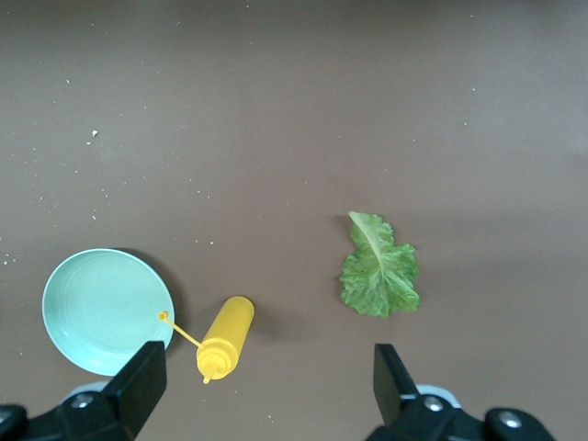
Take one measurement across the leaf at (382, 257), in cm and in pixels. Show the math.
Real size ≈ 13.8 cm
Edge pixels: (376, 315), (387, 223)
Size in the image = √((387 − 376)² + (315 − 223)²) = 93 px
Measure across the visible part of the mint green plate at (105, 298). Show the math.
Real size ≈ 18.9 cm
Edge pixels: (50, 338), (160, 279)
Size in the image = √((160 − 50)² + (338 − 279)²) = 125 px
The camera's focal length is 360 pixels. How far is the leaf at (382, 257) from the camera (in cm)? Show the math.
Distance = focal length × real size ÷ size in the image = 360 × 13.8 ÷ 93 = 53.4 cm
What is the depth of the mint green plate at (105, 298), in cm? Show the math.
Distance = focal length × real size ÷ size in the image = 360 × 18.9 ÷ 125 = 54.4 cm
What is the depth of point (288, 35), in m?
0.478
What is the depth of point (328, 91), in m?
0.488
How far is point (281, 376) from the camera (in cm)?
55.4
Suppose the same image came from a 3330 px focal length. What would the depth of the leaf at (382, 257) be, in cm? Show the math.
Distance = focal length × real size ÷ size in the image = 3330 × 13.8 ÷ 93 = 494.1 cm
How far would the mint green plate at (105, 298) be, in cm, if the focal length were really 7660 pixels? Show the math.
Distance = focal length × real size ÷ size in the image = 7660 × 18.9 ÷ 125 = 1158.2 cm
